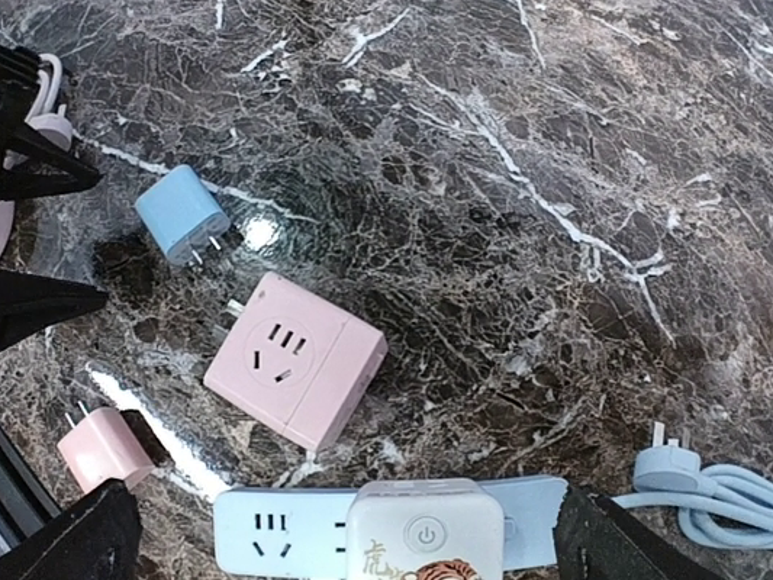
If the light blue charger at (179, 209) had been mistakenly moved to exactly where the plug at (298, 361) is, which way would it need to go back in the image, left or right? left
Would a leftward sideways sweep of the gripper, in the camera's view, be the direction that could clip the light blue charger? yes
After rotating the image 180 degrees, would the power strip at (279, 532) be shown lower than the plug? no
